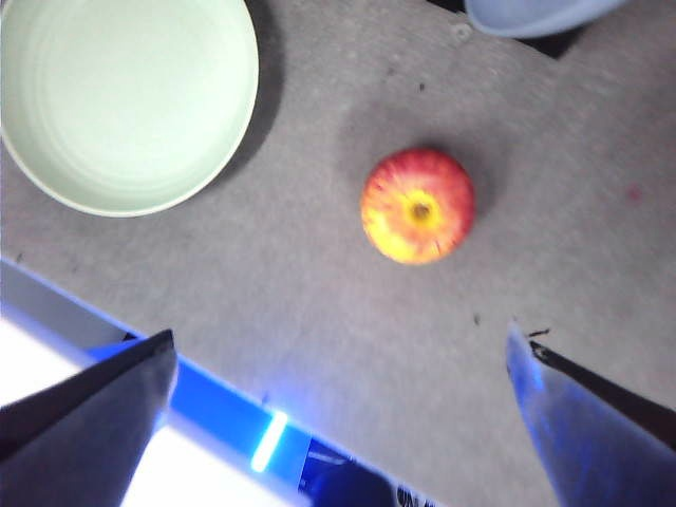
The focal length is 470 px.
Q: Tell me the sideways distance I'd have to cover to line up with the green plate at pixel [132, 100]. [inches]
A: left 6.1 in
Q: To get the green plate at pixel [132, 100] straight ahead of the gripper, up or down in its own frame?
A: up
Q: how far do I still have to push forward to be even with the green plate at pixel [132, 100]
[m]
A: about 0.249 m
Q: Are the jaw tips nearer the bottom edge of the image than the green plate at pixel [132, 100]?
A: yes
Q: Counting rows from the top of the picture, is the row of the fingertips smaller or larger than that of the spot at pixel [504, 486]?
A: smaller
